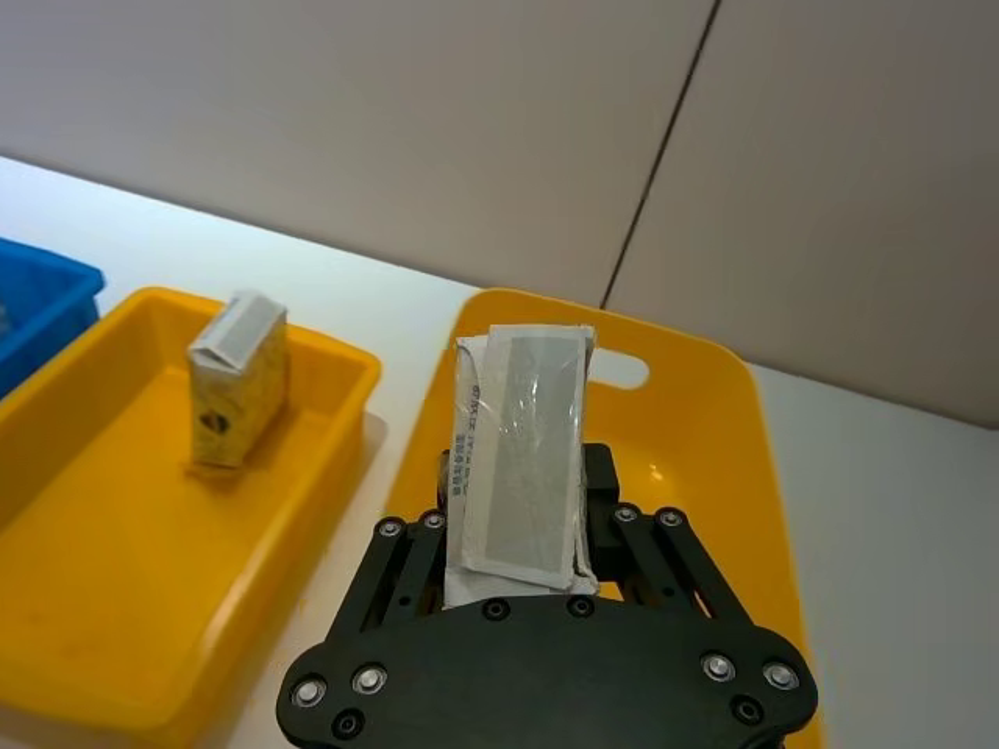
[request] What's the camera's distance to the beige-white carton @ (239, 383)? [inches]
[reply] The camera is 13.7 in from the beige-white carton @ (239, 383).
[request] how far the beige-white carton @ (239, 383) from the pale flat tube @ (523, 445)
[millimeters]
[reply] That's roughly 253 mm.
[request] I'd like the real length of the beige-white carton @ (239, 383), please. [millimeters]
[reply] Estimated 115 mm.
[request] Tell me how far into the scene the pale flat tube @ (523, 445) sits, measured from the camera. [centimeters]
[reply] Its depth is about 14.7 cm.
